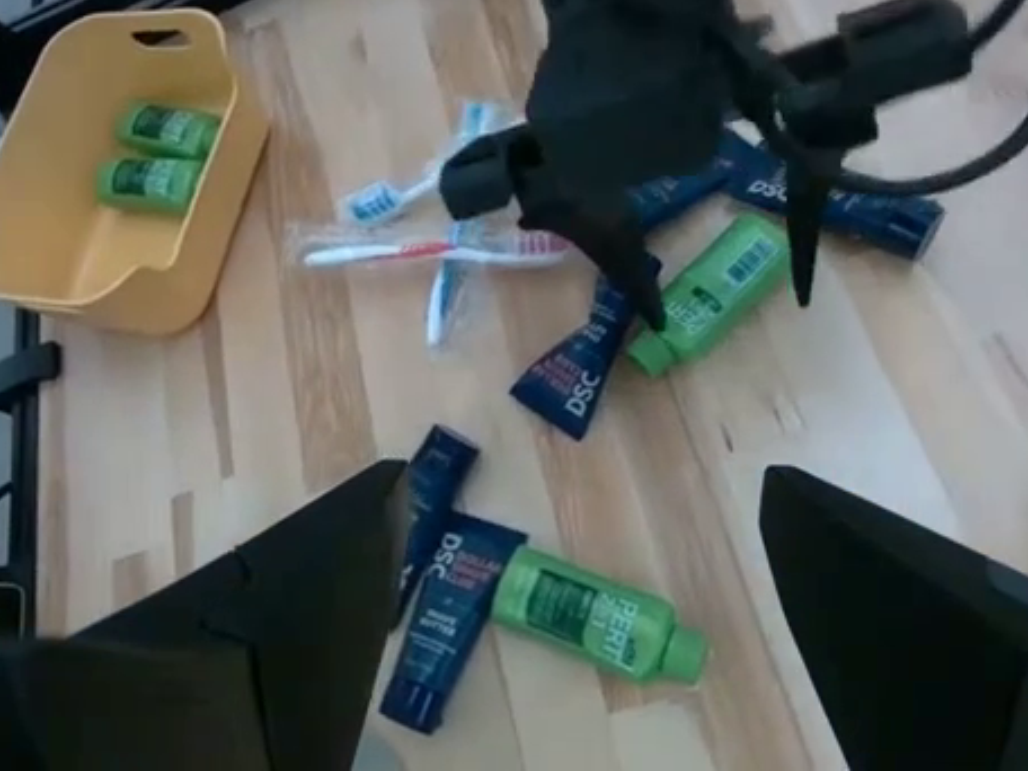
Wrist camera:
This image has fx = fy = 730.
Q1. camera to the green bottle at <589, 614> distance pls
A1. 32.5 cm

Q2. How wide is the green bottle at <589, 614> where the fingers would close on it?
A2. 3.4 cm

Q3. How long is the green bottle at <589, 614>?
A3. 9.6 cm

